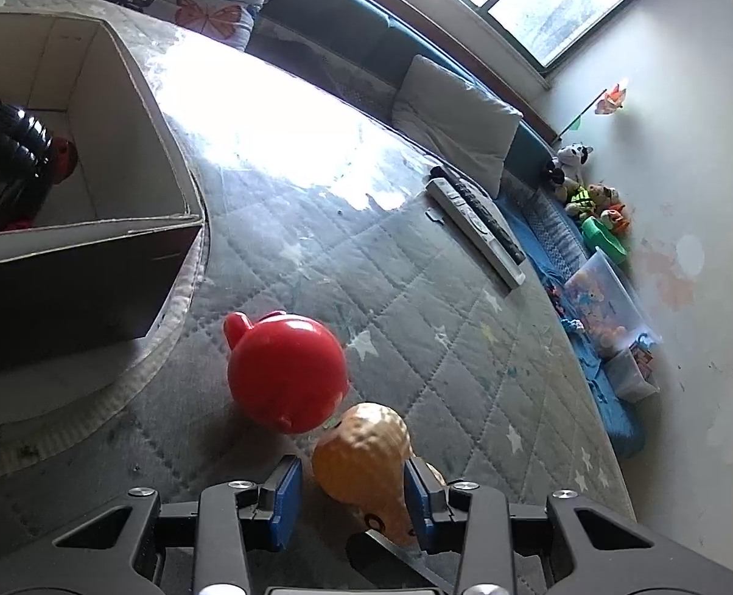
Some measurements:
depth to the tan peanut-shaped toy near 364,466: 6.7in
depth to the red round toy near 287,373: 6.5in
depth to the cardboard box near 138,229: 5.0in
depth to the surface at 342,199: 14.7in
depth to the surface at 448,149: 71.4in
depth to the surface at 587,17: 93.1in
